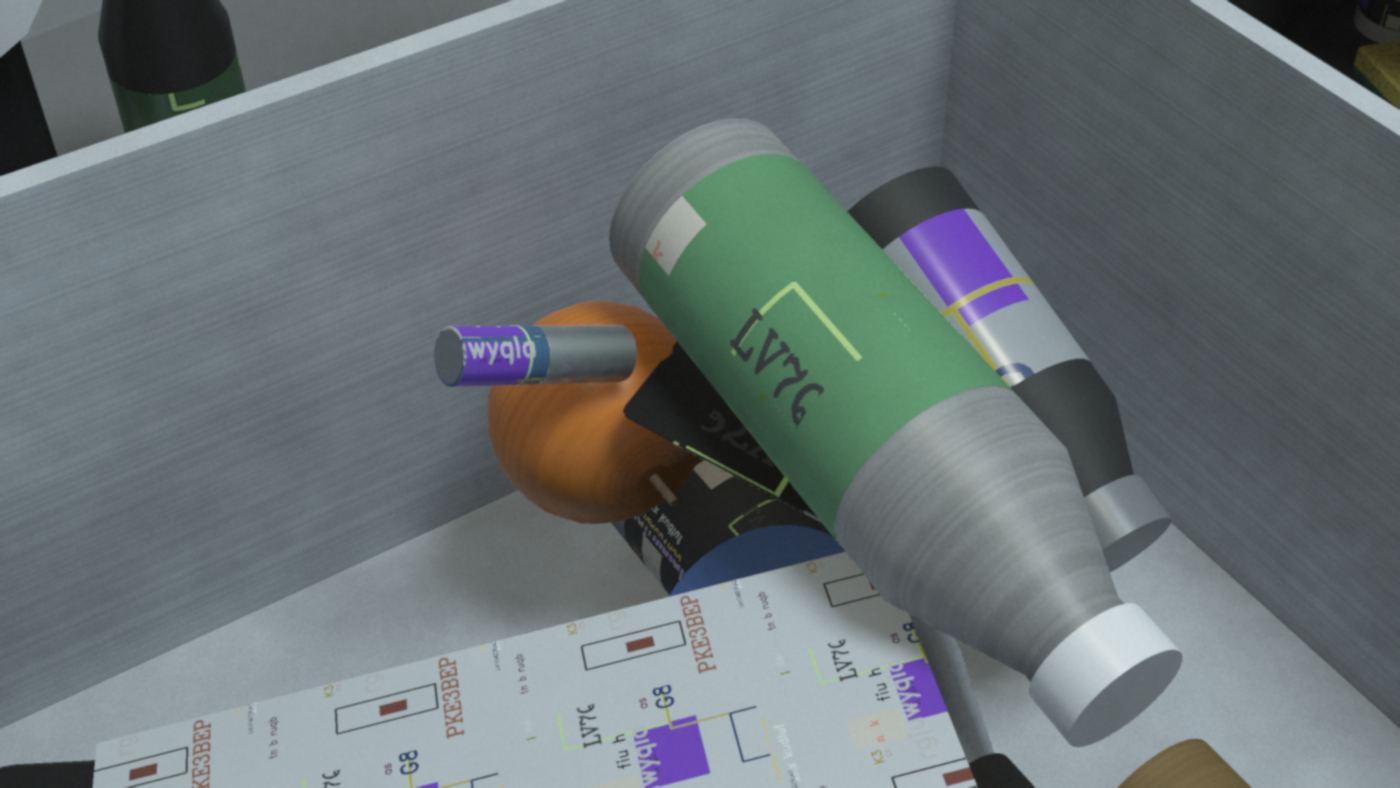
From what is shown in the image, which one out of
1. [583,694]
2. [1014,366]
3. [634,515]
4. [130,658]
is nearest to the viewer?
[583,694]

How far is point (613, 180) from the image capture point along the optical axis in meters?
0.509

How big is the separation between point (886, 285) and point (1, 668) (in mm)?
264

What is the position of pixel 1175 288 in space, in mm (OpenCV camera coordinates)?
(133, -30, 508)

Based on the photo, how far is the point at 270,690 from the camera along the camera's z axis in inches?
20.22

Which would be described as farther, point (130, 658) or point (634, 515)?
point (130, 658)

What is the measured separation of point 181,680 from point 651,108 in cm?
21.0

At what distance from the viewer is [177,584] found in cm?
51.0

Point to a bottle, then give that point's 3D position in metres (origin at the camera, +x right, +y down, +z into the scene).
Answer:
[886, 421], at (0.040, 0.006, 0.392)

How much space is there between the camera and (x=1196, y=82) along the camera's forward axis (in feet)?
1.535

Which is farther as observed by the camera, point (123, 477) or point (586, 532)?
point (586, 532)

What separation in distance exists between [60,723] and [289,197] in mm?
170

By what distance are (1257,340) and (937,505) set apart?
15.0 centimetres

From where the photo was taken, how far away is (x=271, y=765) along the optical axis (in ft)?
1.340

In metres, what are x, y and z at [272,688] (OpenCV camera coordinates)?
(-0.121, 0.084, 0.514)

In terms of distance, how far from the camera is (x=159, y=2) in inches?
23.10

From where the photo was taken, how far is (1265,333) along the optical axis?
48.3 centimetres

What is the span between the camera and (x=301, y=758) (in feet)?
1.341
